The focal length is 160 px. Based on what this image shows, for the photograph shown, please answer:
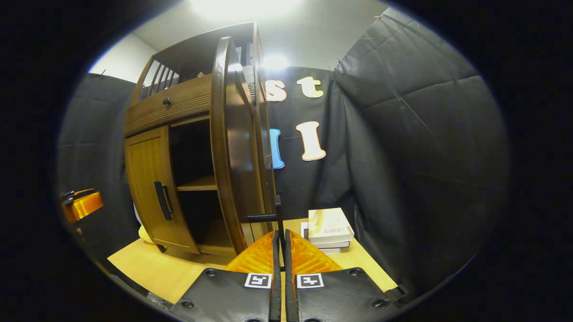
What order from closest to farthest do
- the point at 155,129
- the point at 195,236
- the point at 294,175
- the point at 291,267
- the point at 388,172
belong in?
the point at 291,267 < the point at 155,129 < the point at 195,236 < the point at 388,172 < the point at 294,175

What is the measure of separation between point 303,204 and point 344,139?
2.013 ft

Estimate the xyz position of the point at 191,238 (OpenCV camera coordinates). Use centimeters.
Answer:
(-32.0, 29.4, 37.5)

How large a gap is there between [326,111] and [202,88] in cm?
95.4

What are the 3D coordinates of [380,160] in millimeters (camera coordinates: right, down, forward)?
(492, -7, 688)

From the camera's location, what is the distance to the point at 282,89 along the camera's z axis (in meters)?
1.088

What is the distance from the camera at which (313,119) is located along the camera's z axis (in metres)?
1.084

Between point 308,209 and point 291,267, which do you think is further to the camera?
point 308,209

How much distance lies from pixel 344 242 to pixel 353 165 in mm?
605

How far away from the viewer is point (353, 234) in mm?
436

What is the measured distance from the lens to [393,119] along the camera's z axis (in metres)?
0.519

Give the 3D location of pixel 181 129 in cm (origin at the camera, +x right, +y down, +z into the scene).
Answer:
(-34.7, -12.2, 41.2)

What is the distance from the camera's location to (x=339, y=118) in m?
1.065

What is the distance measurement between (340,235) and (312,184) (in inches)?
24.20

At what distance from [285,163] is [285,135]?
219mm

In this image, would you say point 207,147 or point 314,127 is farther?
point 314,127

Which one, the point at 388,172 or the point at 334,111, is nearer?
the point at 388,172

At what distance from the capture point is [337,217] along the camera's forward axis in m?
0.605

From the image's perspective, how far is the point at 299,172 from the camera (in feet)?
3.477

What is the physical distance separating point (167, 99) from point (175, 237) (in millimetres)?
530

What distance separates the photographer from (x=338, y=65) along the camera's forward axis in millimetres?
985

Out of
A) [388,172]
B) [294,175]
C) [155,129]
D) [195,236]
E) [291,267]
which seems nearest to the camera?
[291,267]

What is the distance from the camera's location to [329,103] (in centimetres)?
111.0
